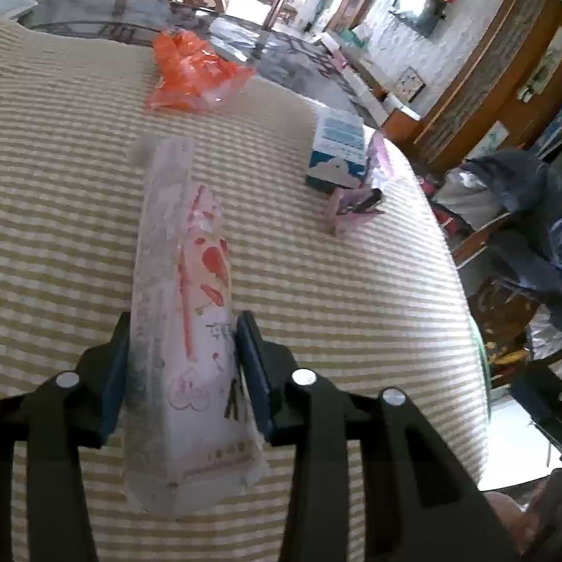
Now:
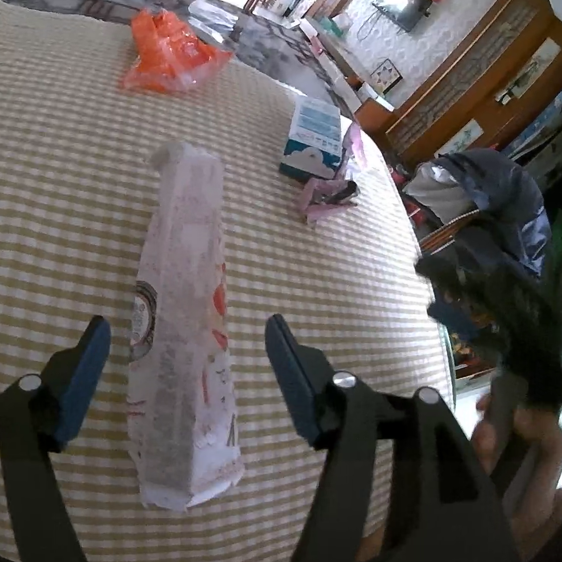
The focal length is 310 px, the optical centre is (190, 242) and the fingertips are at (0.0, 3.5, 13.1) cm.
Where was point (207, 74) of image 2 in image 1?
[230, 91]
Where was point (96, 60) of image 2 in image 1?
[121, 82]
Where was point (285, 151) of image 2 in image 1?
[311, 163]
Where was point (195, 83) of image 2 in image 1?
[219, 101]
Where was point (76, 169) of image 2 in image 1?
[105, 187]
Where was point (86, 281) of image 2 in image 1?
[114, 294]
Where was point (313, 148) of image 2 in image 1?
[337, 158]
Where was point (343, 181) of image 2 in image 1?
[369, 190]
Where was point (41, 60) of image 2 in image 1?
[68, 83]
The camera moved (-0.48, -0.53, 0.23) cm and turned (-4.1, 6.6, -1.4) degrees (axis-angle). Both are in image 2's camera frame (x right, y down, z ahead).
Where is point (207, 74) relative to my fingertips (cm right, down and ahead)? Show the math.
Match in image 1: (230, 91)
Lens distortion: too large to triangulate
Estimated depth ~ 27.1 cm
Right of the camera ~ 1.7 cm
Down from the camera ~ -16.4 cm
From the fingertips = (right, down, depth) - fingertips = (1.7, -16.4, 27.1) - (0.0, 3.5, 13.1) = (1.7, -19.9, 14.0) cm
Between the fingers? no
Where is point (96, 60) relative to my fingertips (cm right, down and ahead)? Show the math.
Match in image 1: (121, 82)
Lens distortion: too large to triangulate
Estimated depth ~ 25.6 cm
Right of the camera ~ -9.2 cm
Down from the camera ~ -17.8 cm
From the fingertips = (right, down, depth) - fingertips = (-9.2, -17.8, 25.6) - (0.0, 3.5, 13.1) = (-9.2, -21.3, 12.5) cm
Between the fingers? no
